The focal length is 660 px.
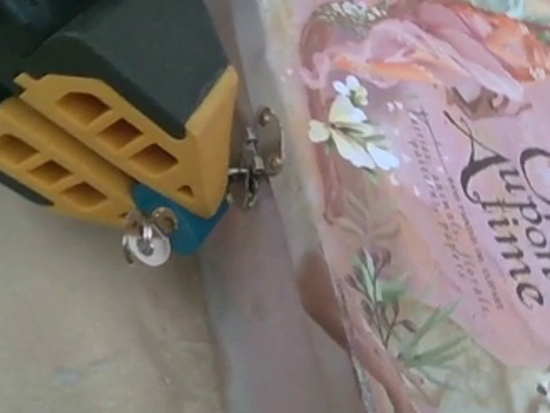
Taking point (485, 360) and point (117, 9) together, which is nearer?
point (117, 9)

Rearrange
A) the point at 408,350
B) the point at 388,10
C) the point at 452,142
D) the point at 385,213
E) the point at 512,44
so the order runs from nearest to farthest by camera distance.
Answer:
1. the point at 408,350
2. the point at 385,213
3. the point at 452,142
4. the point at 388,10
5. the point at 512,44

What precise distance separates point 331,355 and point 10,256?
0.394 ft

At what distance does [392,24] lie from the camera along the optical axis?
24.7 cm

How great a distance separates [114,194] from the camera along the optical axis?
18.2 centimetres

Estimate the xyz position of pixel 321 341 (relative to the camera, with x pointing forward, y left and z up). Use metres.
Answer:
(0.181, -0.013, -0.037)

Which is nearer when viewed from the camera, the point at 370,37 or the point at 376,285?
the point at 376,285

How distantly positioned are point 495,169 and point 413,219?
0.05 m

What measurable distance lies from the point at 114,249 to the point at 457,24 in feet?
0.53

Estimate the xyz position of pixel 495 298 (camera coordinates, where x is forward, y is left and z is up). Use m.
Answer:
(0.201, -0.067, -0.028)

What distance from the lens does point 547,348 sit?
0.656 ft

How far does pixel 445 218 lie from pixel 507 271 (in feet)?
0.09

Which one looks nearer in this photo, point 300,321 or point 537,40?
point 300,321

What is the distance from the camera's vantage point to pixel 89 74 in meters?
0.15

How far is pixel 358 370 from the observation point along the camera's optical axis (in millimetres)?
170

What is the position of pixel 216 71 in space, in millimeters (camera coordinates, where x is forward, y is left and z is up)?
(178, 16, 37)

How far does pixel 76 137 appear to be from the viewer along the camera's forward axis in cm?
17.3

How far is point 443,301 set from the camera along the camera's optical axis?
7.56 inches

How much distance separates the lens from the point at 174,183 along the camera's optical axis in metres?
0.18

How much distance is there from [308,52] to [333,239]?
2.71 inches

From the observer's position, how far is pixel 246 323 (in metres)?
0.22

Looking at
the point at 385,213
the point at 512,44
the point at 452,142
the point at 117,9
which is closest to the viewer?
the point at 117,9

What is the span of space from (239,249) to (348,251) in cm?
5.3
